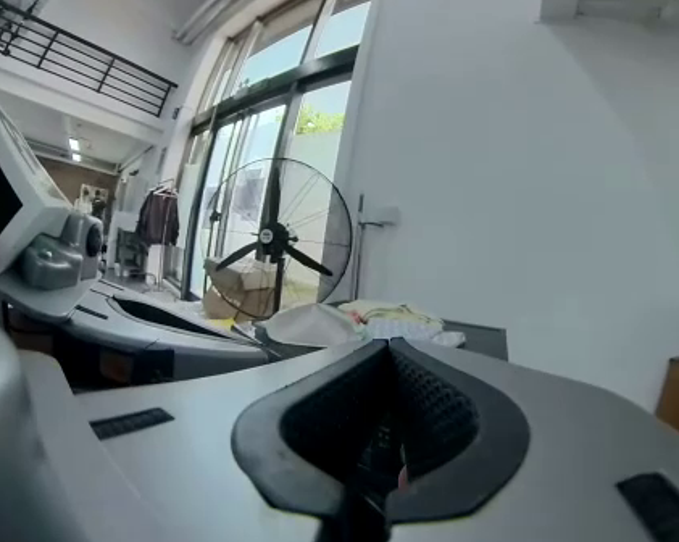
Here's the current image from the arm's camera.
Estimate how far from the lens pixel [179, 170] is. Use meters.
3.187
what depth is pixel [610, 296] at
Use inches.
23.2
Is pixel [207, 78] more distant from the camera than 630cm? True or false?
false
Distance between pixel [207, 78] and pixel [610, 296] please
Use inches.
194.3
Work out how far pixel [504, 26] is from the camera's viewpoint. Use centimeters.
65.9
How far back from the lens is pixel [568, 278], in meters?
0.686
